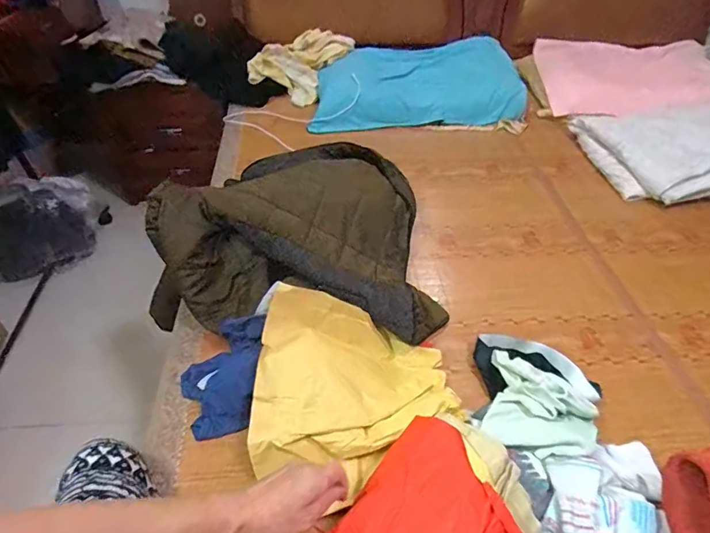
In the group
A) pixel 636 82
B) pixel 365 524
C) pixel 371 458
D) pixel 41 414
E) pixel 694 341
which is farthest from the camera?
pixel 636 82

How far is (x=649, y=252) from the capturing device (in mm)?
1003

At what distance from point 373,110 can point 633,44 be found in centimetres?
96.7

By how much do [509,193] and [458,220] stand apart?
0.623ft

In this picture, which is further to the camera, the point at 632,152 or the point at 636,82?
the point at 636,82

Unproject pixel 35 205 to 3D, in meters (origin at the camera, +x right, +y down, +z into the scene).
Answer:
(-0.960, -0.184, 1.356)

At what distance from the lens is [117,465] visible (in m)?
0.57

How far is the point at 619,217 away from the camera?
109.3 centimetres

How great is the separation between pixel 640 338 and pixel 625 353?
53mm

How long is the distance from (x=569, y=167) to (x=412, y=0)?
102.0 cm

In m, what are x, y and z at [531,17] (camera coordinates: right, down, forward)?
(0.620, -0.874, 1.587)

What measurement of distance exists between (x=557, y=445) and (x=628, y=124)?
106.0cm

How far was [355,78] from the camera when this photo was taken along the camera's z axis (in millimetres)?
1388

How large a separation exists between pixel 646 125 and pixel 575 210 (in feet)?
1.36

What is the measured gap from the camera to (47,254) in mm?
1450

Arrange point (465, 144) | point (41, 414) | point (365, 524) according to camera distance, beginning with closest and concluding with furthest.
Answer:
point (365, 524) → point (41, 414) → point (465, 144)

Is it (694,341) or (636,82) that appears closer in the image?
(694,341)

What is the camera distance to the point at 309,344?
72.8cm

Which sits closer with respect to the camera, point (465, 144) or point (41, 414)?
point (41, 414)

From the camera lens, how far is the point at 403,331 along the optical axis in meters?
0.79

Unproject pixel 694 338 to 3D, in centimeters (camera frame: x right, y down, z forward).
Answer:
(63.2, 13.4, 84.0)

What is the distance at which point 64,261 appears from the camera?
1489 mm

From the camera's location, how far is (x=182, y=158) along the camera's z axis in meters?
1.67
